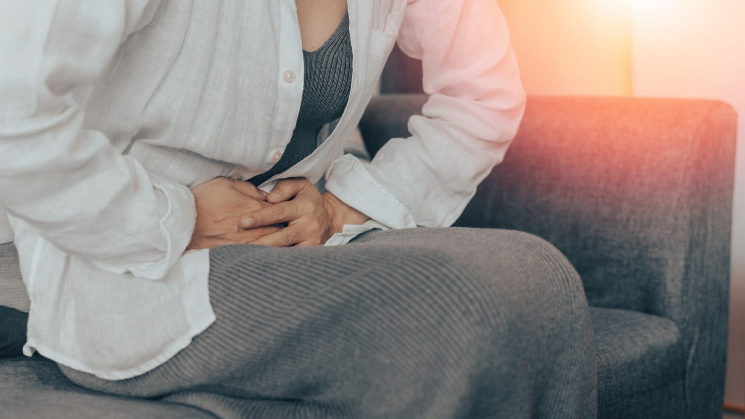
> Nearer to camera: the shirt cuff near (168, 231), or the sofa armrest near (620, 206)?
The shirt cuff
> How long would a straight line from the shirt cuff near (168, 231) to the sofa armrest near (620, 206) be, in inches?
~27.7 in
